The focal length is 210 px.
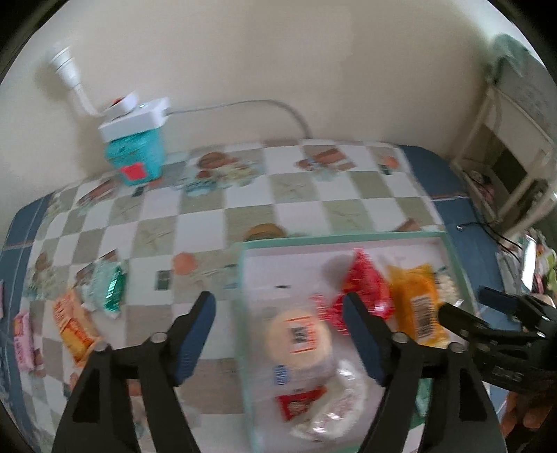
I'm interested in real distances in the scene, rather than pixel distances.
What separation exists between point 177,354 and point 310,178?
30.3 cm

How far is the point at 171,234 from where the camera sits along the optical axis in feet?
0.84

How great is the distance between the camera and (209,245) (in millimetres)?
251

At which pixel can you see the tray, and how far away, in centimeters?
(348,239), 23.9 centimeters

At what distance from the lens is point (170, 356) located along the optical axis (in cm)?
6.4

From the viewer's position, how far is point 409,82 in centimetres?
27.3

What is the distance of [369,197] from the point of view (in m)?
0.31

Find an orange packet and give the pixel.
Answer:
(75, 325)

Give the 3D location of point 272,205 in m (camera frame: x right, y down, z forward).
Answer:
(-0.007, -0.045, 0.288)

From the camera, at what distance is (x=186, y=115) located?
0.29m

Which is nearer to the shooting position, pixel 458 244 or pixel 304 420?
pixel 304 420

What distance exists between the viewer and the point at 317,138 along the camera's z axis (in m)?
0.39

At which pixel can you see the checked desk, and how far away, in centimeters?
(313, 194), 30.2 centimeters

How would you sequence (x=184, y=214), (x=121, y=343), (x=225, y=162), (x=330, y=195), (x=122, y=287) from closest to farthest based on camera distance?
(x=121, y=343) < (x=122, y=287) < (x=184, y=214) < (x=330, y=195) < (x=225, y=162)

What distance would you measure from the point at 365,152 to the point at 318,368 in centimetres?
36.5

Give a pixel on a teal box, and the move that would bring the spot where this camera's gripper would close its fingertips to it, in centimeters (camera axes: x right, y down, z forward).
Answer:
(138, 155), offset (-20.6, -15.9, 11.9)

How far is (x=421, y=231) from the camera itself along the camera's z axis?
9.67 inches

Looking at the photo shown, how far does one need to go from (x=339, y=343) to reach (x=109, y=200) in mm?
405

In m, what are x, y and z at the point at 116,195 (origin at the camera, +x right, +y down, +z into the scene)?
(-0.279, -0.077, 0.289)

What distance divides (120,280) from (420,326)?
339 mm

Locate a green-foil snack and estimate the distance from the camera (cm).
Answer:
(107, 285), 18.5 cm

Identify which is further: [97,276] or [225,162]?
[225,162]

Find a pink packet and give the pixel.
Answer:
[24, 342]
